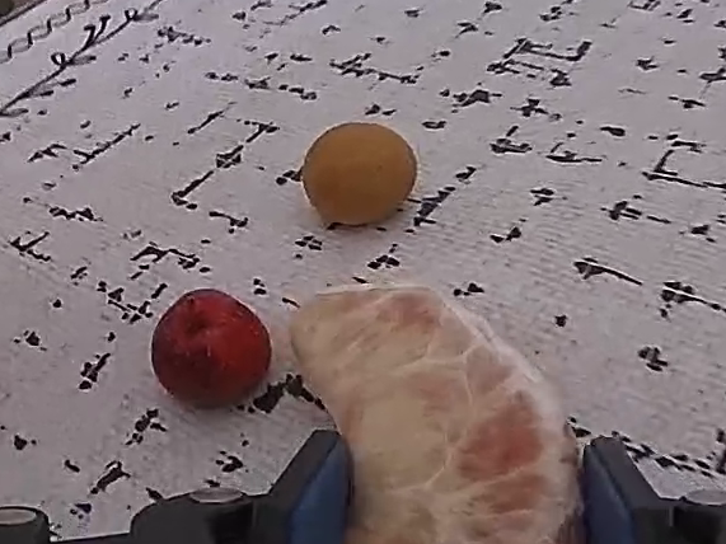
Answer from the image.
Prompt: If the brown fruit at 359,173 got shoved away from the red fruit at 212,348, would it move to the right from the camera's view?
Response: yes

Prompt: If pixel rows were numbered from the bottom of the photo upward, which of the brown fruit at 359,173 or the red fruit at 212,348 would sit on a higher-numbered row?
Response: the brown fruit

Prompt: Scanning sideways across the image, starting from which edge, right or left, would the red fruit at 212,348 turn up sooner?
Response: left

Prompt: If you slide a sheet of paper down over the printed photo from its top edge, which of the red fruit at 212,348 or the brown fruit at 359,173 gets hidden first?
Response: the brown fruit

